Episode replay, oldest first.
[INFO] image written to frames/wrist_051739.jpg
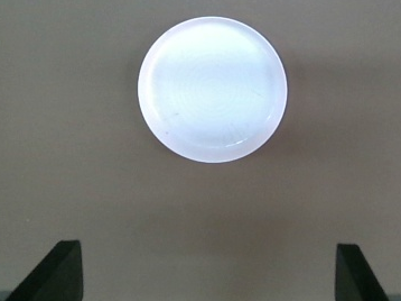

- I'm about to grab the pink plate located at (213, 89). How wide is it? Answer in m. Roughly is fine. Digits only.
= 0.18
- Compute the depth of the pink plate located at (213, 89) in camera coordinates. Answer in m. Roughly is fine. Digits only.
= 0.55
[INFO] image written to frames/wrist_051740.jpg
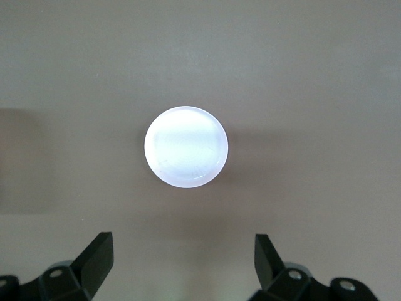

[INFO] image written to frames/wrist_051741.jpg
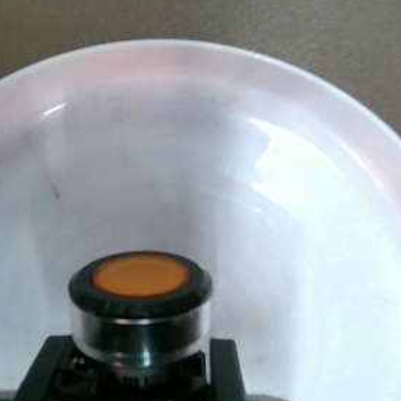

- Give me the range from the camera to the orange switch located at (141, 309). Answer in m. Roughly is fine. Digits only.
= 0.12
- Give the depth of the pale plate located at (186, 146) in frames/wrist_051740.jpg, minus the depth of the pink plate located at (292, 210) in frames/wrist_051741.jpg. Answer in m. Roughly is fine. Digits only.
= 0.38
